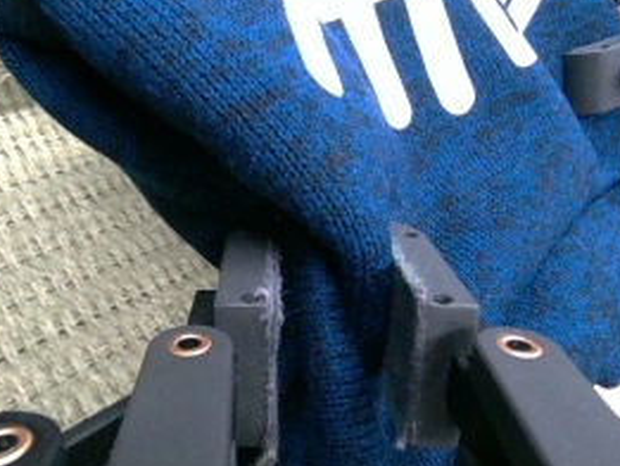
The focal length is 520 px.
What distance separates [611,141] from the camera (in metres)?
0.209

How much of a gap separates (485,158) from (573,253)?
4.8 cm

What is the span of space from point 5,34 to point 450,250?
0.109m

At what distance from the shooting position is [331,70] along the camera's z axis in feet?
0.304

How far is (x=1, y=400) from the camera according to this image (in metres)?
0.240

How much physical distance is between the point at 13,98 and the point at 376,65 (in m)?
0.299

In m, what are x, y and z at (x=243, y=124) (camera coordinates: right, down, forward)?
(-0.010, -0.017, 0.080)

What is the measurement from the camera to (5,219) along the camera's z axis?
29.1 centimetres

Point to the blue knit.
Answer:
(390, 134)

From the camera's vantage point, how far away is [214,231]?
0.362ft

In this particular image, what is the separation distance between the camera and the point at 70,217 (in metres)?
0.309

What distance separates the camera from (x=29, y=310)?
26.8cm

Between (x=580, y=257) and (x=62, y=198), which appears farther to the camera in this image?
(x=62, y=198)

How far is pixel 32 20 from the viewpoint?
0.081 m

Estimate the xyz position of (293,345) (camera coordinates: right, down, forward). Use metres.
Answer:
(-0.003, 0.020, 0.093)

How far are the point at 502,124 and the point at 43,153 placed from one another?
285 mm

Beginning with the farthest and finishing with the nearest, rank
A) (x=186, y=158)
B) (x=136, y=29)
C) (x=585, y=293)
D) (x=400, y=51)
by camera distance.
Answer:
(x=585, y=293), (x=400, y=51), (x=186, y=158), (x=136, y=29)

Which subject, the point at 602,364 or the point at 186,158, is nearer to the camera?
the point at 186,158
